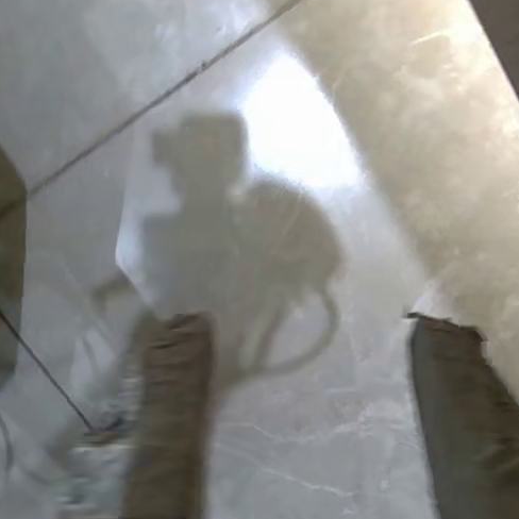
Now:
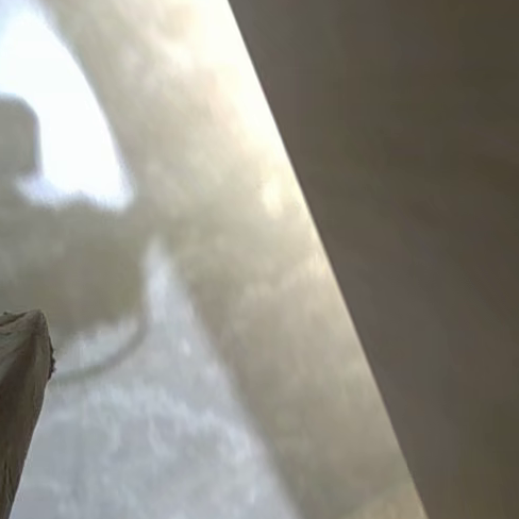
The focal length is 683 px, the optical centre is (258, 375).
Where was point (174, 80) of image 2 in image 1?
[429, 113]
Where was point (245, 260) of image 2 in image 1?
[506, 271]
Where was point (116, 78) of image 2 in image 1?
[375, 121]
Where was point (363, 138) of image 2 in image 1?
out of view
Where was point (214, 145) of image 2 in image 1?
[470, 166]
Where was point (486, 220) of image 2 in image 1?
out of view
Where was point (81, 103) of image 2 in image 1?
[346, 150]
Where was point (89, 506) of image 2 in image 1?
[369, 510]
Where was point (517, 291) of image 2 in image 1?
out of view
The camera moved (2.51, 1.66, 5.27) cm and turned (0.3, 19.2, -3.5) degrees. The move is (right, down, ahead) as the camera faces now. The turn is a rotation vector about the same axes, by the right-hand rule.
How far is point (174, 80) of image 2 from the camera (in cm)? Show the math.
In image 1: (429, 113)
Lens distortion: small
With the camera's turn undone = (429, 113) rotated by (-0.3, -19.2, 3.5) degrees = (212, 128)
Parallax in y = 128 - 80 = 48 px
Pixels from centre = 128 - 375 = -247 px
Depth = (focal length * move down - pixels from centre * move ahead) / parallax = (683 * 1.66 - (-247) * 5.27) / 48 = (1133.78 - (-1301.69)) / 48 = 2435.47 / 48 = 50.7 cm
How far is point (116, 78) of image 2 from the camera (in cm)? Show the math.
In image 1: (375, 121)
Lens distortion: small
With the camera's turn undone = (375, 121) rotated by (-0.3, -19.2, 3.5) degrees = (159, 127)
Parallax in y = 127 - 78 = 49 px
Pixels from centre = 127 - 375 = -248 px
Depth = (focal length * move down - pixels from centre * move ahead) / parallax = (683 * 1.66 - (-248) * 5.27) / 49 = (1133.78 - (-1306.96)) / 49 = 2440.74 / 49 = 49.8 cm
